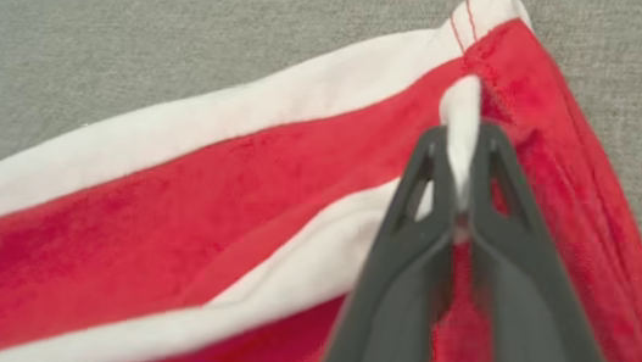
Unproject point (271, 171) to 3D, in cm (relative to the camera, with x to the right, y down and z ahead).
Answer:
(-1.2, -0.3, 15.8)

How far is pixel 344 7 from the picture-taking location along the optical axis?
20.9 cm

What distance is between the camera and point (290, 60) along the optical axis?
0.20m

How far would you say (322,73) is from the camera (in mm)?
172

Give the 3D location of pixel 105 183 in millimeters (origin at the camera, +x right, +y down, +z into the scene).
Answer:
(-56, 0, 175)

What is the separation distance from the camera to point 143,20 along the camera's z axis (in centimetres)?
26.0

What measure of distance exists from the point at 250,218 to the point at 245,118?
0.03 metres

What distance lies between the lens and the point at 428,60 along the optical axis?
16.4cm

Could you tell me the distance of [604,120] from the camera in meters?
0.14

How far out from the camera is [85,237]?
17.0cm

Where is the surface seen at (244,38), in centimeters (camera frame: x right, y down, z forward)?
(-2.8, -5.2, 22.2)

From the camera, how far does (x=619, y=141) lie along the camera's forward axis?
13.6 centimetres

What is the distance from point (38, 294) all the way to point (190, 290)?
47mm

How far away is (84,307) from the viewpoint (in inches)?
6.32
